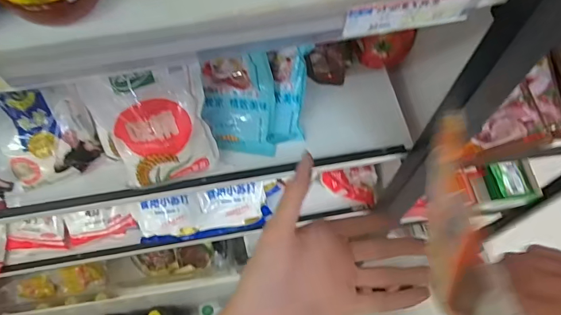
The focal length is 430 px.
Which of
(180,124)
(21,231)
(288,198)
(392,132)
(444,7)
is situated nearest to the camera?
(288,198)

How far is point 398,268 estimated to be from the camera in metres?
0.36

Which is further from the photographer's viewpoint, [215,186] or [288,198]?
[215,186]

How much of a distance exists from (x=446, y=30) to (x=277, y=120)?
0.969ft

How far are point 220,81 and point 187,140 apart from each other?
0.329 feet

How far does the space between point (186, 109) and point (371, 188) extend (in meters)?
0.45

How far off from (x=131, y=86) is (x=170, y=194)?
31.2 cm

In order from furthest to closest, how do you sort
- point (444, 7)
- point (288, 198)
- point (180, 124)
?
1. point (180, 124)
2. point (444, 7)
3. point (288, 198)

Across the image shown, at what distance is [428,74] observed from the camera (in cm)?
67.9

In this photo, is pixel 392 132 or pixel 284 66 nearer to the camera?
pixel 284 66

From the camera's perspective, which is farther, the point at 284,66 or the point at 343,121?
the point at 343,121

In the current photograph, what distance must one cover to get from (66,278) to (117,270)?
5.06 inches

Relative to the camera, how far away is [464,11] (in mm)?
386

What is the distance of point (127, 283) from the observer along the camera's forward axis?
1122 millimetres

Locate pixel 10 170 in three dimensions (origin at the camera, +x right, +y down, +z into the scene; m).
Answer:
(-0.367, 0.018, 0.569)

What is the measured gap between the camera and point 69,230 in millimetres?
780

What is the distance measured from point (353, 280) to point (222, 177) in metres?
0.30

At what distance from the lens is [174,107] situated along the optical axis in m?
0.53

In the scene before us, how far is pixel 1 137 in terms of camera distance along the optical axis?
0.54 m

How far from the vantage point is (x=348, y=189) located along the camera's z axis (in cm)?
84.7

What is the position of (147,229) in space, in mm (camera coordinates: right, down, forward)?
(-255, 137, 806)

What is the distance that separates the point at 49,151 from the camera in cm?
55.5

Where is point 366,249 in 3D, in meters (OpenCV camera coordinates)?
(0.072, 0.079, 0.364)
